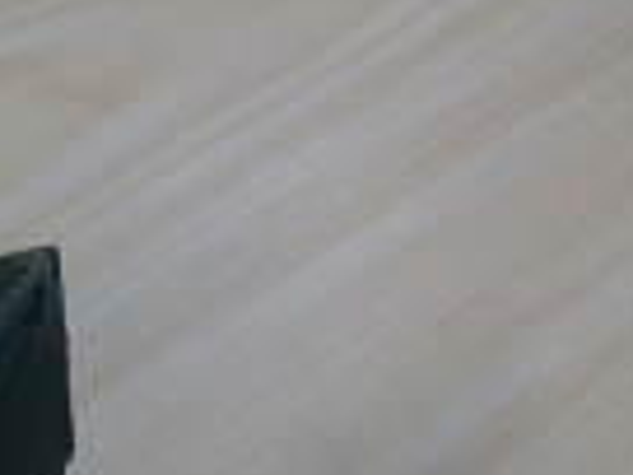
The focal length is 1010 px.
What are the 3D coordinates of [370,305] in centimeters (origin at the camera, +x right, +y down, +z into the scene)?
(1.0, 1.2, 18.3)

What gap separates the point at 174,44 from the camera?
8.31 inches

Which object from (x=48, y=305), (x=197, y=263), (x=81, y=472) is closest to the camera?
(x=48, y=305)

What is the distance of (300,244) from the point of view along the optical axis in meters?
0.187

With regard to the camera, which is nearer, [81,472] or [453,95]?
[81,472]

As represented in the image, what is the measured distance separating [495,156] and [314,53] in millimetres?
45

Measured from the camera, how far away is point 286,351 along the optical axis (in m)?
0.172

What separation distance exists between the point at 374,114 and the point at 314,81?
15mm

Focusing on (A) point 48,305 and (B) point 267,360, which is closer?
(A) point 48,305

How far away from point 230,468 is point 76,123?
0.074 meters

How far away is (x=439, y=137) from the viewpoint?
0.701 ft

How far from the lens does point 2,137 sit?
0.185 m

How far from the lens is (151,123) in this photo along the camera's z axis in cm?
19.6

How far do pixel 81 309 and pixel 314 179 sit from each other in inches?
2.13

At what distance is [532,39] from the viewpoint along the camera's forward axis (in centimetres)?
24.2

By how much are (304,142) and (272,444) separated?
6.8cm

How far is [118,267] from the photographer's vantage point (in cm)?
17.4

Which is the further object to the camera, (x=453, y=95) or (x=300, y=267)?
(x=453, y=95)

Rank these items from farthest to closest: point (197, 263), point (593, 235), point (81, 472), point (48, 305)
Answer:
1. point (593, 235)
2. point (197, 263)
3. point (81, 472)
4. point (48, 305)

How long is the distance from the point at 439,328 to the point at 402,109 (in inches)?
2.16

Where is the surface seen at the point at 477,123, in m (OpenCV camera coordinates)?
(0.035, -0.025, 0.219)

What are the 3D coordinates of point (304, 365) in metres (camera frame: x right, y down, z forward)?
(-0.002, 0.022, 0.172)

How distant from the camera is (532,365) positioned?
0.602 ft
